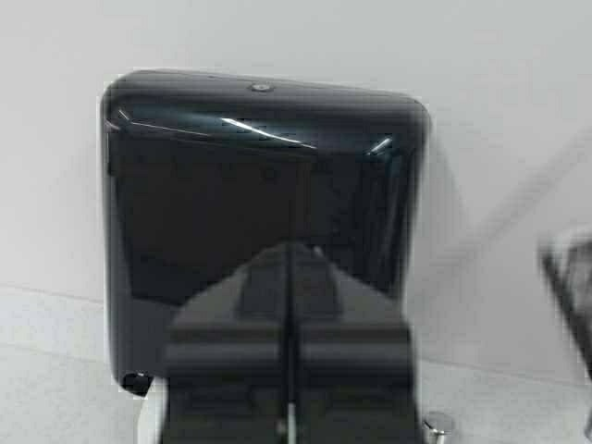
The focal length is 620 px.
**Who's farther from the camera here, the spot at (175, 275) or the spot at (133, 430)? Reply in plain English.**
The spot at (133, 430), it's more distant.

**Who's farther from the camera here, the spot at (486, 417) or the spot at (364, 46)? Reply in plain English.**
The spot at (486, 417), it's more distant.

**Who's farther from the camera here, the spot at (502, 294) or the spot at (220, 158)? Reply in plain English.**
The spot at (502, 294), it's more distant.

